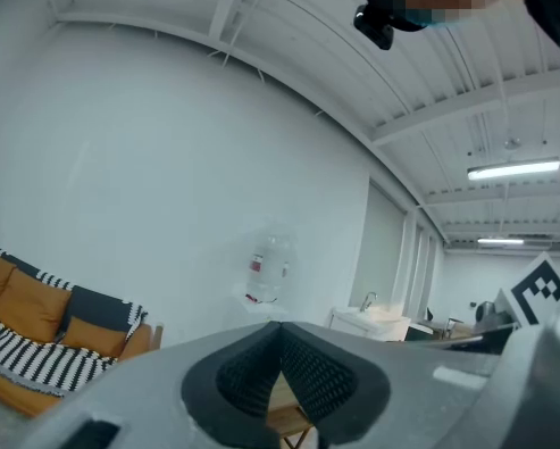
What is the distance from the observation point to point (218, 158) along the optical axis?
1.18 metres

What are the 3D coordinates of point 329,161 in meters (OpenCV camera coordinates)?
(0.523, -0.665, 1.738)

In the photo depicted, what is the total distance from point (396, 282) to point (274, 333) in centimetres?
356.9

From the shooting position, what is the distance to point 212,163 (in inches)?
45.57

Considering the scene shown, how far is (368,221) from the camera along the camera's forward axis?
7.600 ft

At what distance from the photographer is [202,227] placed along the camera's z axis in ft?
3.59

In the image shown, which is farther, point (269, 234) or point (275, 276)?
point (269, 234)

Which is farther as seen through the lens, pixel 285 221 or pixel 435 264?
pixel 435 264

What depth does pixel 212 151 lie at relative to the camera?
45.74 inches

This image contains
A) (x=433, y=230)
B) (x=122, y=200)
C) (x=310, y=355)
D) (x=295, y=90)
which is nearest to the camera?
(x=310, y=355)

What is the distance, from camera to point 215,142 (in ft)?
3.85

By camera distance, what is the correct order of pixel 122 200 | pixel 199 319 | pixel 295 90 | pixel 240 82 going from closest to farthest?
pixel 122 200
pixel 199 319
pixel 240 82
pixel 295 90

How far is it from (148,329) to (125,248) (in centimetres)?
52.8

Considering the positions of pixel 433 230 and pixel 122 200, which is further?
pixel 433 230

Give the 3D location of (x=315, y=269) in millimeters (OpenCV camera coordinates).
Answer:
(326, 418, 1526)

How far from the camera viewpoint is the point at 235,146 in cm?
124.8

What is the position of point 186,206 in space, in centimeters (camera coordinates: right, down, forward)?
(-61.2, -12.7, 105.3)

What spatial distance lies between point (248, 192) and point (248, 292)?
0.72 m

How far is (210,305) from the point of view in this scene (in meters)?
1.07

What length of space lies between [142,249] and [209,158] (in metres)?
0.76

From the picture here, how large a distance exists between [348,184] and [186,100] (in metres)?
1.74

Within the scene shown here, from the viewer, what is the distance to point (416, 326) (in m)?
1.73

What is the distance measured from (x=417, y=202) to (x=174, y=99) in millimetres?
4176
